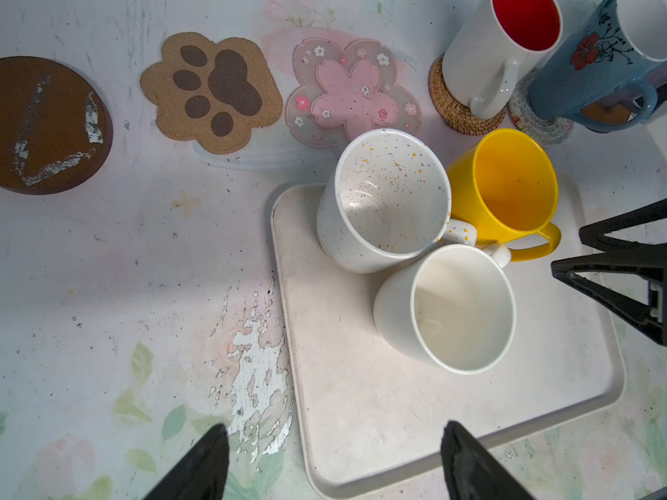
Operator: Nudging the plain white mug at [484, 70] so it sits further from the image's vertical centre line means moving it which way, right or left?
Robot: Right.
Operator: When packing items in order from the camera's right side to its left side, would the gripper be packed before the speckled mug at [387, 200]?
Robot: No.
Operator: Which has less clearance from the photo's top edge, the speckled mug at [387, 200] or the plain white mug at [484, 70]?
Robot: The plain white mug.
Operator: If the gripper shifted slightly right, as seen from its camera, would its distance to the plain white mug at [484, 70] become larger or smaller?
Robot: Smaller.
